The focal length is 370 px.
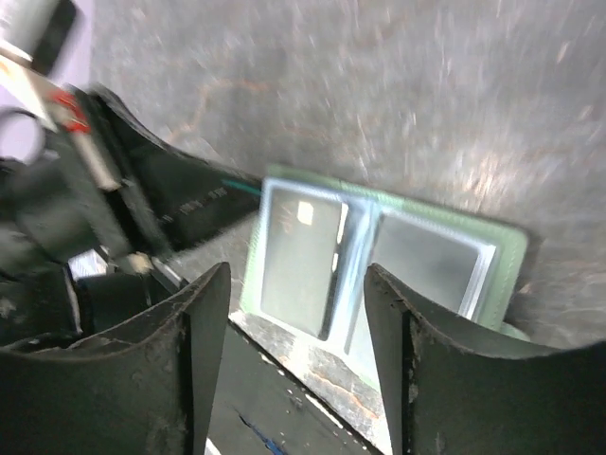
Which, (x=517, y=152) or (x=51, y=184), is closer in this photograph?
(x=517, y=152)

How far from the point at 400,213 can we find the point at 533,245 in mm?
60

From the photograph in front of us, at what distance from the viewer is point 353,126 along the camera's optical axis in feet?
0.69

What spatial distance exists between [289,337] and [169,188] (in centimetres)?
12.9

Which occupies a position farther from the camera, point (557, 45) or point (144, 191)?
point (144, 191)

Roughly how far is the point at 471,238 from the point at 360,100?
0.317 feet

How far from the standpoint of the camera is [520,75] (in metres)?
0.15

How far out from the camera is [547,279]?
0.502 feet

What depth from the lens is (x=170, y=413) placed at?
84 mm

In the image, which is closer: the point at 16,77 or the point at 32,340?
the point at 16,77

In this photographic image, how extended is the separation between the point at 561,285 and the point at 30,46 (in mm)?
265

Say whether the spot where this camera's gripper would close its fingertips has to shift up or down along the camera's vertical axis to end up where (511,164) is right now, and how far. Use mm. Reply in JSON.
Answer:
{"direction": "up", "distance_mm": 45}

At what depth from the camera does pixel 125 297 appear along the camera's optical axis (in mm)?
348

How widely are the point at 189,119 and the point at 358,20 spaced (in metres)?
0.18

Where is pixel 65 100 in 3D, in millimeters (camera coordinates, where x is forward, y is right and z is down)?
(175, -112, -61)

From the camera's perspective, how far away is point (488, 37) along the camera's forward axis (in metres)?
0.16

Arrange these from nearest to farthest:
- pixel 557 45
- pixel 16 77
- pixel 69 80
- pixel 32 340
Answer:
pixel 557 45, pixel 16 77, pixel 32 340, pixel 69 80

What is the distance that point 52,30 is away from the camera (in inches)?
7.40

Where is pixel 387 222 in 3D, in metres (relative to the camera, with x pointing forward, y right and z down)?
(0.192, 0.045, -0.003)

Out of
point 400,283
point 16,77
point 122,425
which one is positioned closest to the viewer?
point 122,425

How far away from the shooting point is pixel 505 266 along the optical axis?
0.16 meters

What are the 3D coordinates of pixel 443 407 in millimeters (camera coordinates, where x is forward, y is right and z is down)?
(72, 28, 35)

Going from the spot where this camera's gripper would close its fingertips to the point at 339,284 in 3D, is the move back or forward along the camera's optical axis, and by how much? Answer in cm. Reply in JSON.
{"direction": "forward", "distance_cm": 6.5}

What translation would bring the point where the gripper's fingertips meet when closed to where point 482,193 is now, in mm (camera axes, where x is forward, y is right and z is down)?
(19, 85, -34)

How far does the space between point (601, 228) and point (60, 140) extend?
23.6 centimetres

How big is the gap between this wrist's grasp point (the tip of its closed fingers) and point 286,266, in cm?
8.3

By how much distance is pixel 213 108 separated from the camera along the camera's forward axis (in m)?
0.30
